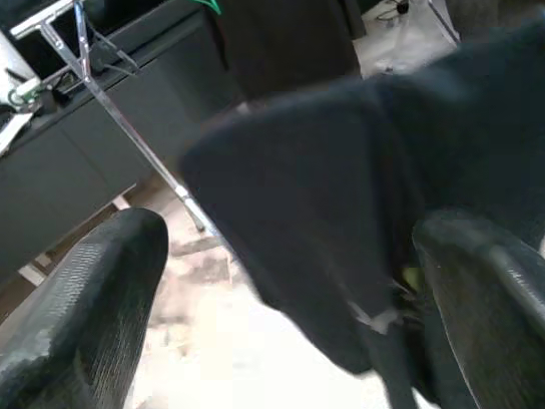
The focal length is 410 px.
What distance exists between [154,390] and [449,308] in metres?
1.08

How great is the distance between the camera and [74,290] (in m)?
0.06

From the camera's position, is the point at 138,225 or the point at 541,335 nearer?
the point at 541,335

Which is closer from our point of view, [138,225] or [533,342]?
[533,342]

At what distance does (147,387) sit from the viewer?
102.9 cm

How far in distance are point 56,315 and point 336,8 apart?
1.08m

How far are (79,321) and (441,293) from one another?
7.4cm

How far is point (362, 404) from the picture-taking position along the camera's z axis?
2.678ft

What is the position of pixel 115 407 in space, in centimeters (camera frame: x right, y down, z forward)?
(-2.8, 3.6, 7.1)

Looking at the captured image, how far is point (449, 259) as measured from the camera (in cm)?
8.5

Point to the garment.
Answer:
(365,192)

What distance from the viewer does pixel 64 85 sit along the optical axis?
4.320ft

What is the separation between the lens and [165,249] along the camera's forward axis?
10.4cm

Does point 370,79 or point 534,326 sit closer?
point 534,326

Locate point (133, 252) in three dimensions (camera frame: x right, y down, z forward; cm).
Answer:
(-2.7, 0.9, 7.8)

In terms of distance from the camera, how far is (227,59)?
1160 mm

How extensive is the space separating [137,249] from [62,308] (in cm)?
2.1

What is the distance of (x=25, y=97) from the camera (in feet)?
4.53
